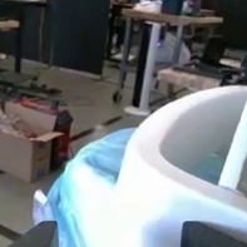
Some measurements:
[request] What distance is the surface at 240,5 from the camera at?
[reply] 415 cm.
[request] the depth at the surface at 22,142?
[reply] 248 cm.
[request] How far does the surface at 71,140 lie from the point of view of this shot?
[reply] 311 cm.
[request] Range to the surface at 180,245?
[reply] 11 cm.
